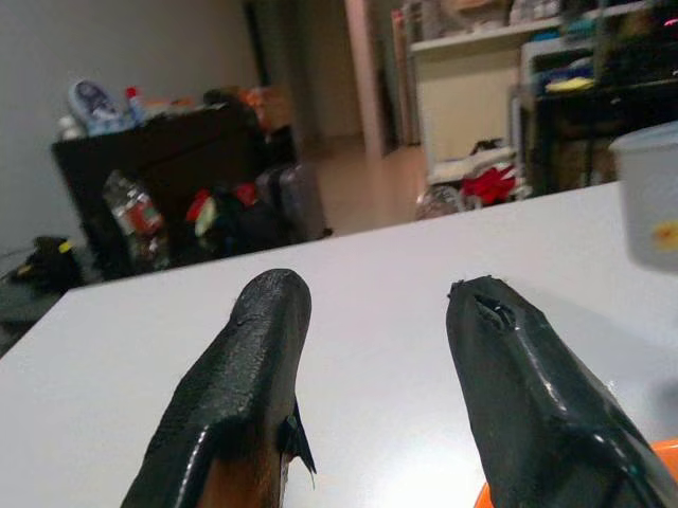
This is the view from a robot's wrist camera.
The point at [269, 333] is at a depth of 0.070 m.
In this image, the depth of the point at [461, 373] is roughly 0.091 m.
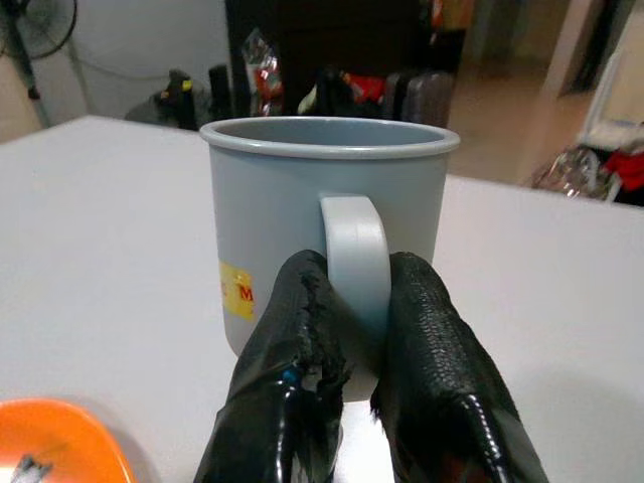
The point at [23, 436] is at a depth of 0.224 m.
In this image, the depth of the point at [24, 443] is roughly 0.223 m.
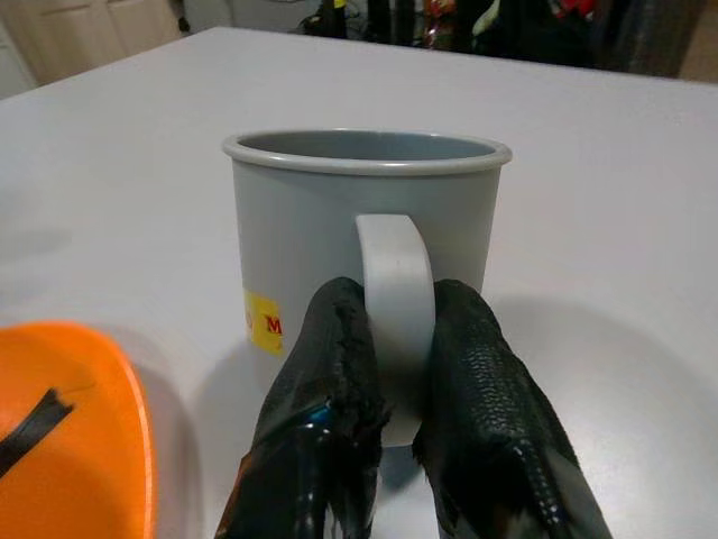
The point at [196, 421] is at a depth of 0.171 m.
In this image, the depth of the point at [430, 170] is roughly 0.097 m.
